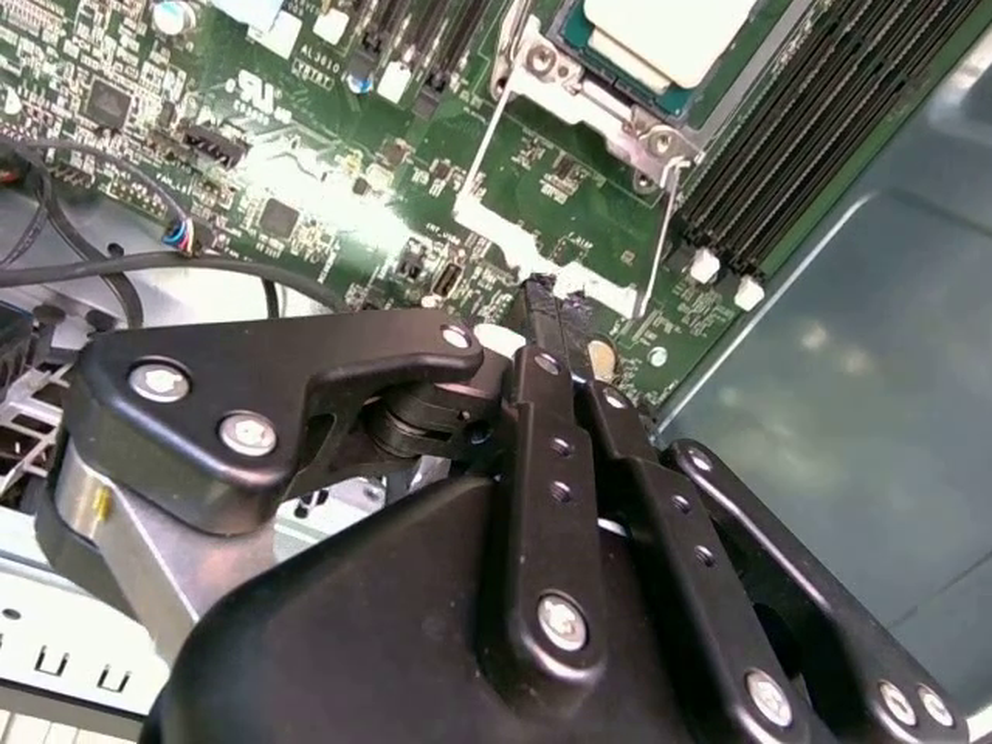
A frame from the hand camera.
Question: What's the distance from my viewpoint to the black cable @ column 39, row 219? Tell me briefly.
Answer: From the lens, the black cable @ column 39, row 219 is about 19.4 cm away.

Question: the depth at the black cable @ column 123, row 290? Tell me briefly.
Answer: Looking through the camera, the black cable @ column 123, row 290 is about 20.3 cm away.

